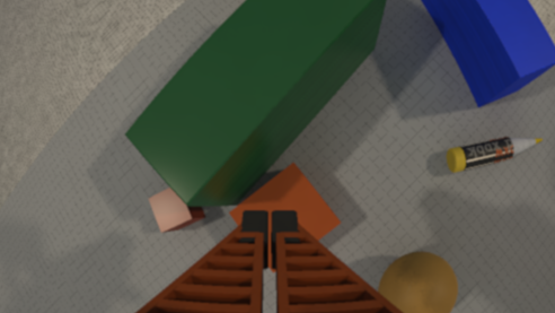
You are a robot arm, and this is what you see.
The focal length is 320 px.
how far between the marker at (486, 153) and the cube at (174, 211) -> 24.0 cm
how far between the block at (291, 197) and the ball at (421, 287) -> 10.4 cm
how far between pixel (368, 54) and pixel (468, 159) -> 11.5 cm
